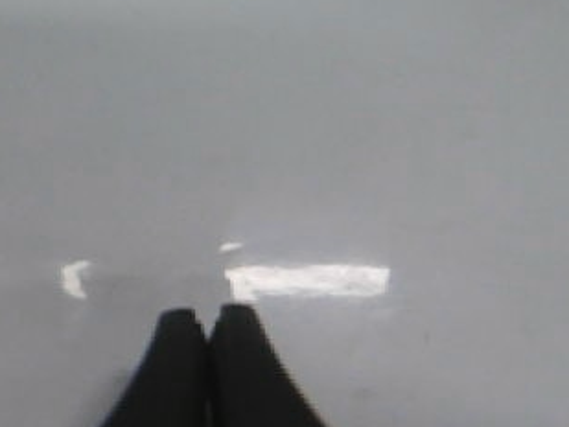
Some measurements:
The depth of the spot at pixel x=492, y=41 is fifteen centimetres.
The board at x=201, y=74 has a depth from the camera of fifteen centimetres.
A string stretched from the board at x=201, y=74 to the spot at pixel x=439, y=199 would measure four centimetres.
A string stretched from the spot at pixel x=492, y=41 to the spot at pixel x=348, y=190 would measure three centimetres.
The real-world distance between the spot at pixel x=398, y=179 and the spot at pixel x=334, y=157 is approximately one centimetre.
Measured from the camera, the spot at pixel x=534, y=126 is fifteen centimetres away.
